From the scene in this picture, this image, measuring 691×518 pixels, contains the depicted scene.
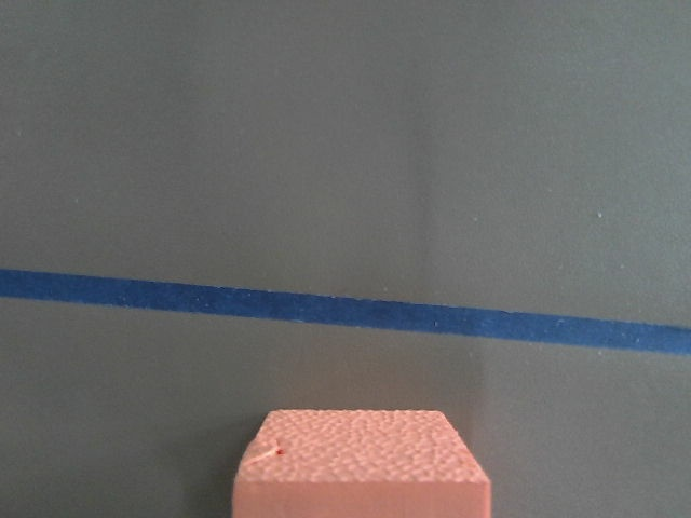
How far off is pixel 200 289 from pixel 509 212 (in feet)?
0.358

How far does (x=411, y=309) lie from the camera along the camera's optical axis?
0.171 m

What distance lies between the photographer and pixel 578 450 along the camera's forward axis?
170 mm

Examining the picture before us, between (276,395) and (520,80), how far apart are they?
13.7cm

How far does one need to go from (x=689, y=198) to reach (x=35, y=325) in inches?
9.02

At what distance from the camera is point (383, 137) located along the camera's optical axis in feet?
0.566

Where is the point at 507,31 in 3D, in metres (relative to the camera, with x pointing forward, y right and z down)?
(0.173, 0.056, -0.080)

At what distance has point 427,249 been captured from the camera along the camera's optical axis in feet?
0.562

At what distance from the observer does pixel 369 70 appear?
0.173m

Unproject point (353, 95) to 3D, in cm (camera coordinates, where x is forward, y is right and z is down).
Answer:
(17.3, 0.3, -5.7)

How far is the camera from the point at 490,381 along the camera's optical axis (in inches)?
6.72

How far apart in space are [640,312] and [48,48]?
0.225 meters

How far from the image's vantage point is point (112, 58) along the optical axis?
174mm

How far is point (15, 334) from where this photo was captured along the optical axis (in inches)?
6.73

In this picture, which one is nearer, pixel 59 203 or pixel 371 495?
pixel 371 495

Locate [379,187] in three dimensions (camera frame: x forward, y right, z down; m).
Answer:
(0.172, 0.012, -0.025)

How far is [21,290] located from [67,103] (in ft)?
0.220

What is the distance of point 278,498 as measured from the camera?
0.112m

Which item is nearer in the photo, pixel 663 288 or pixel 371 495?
pixel 371 495

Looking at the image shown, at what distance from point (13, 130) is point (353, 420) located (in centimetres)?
15.3

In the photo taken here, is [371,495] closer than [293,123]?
Yes
